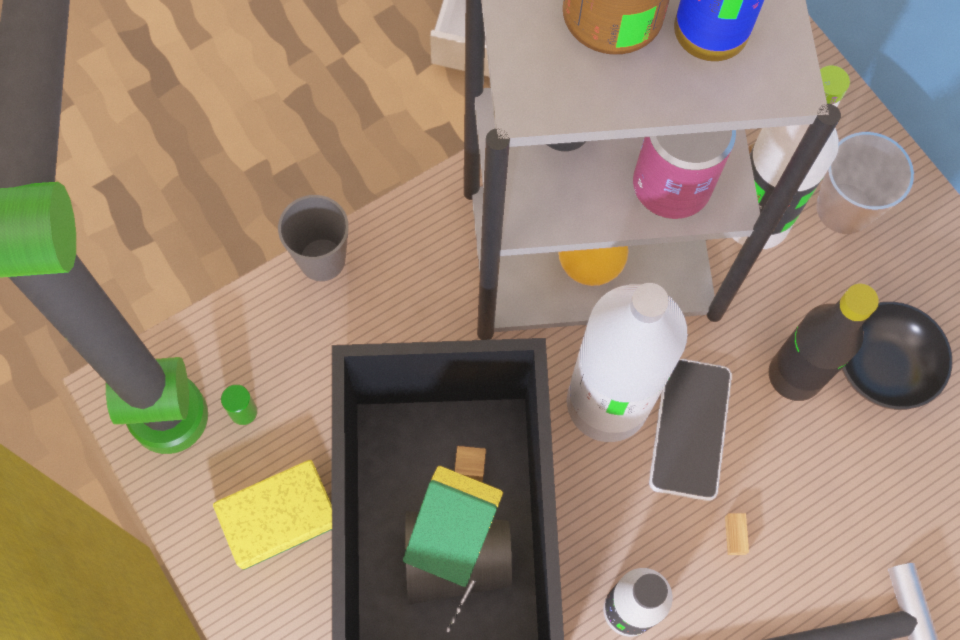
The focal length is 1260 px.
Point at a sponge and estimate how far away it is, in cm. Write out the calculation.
Position in the image: (275, 514)
Edge pixels: (260, 481), (290, 548)
Apparent size = √((290 − 260)² + (548 − 481)²) = 73 px
Physical size ≈ 7.5 cm
Depth = focal length × physical size ÷ apparent size = 1260 × 7.5 ÷ 73 = 129.5 cm
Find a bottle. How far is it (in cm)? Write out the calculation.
Position in the image: (625, 360)
Edge pixels: (583, 341), (665, 381)
Apparent size = √((665 − 583)² + (381 − 341)²) = 91 px
Physical size ≈ 8.2 cm
Depth = focal length × physical size ÷ apparent size = 1260 × 8.2 ÷ 91 = 113.5 cm
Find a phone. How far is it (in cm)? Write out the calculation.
Position in the image: (691, 431)
Edge pixels: (682, 495), (700, 362)
Apparent size = √((700 − 682)² + (495 − 362)²) = 134 px
Physical size ≈ 14.4 cm
Depth = focal length × physical size ÷ apparent size = 1260 × 14.4 ÷ 134 = 135.4 cm
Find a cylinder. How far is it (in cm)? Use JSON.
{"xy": [239, 404], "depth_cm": 126.8}
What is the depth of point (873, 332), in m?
1.354
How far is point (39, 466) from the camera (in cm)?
212.5
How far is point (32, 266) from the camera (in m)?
0.839
